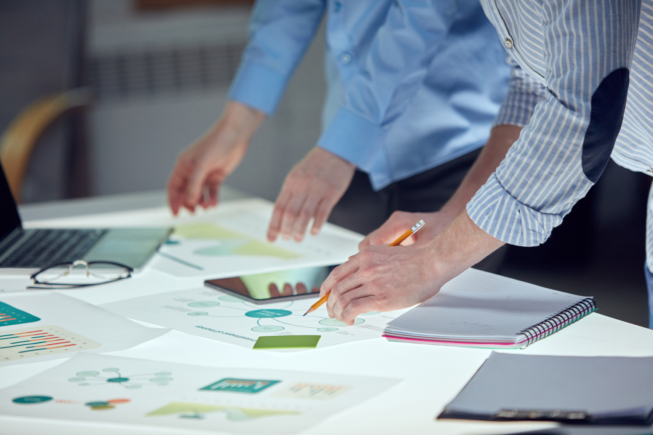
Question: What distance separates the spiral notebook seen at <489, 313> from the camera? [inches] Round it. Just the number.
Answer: 36

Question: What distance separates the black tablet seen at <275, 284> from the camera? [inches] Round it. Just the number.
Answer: 42

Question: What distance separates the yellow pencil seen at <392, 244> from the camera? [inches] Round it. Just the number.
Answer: 39

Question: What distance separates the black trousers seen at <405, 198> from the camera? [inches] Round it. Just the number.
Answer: 56

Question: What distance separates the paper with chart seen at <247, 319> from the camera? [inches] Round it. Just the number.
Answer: 38

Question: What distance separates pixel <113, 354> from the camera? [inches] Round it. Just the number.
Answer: 34

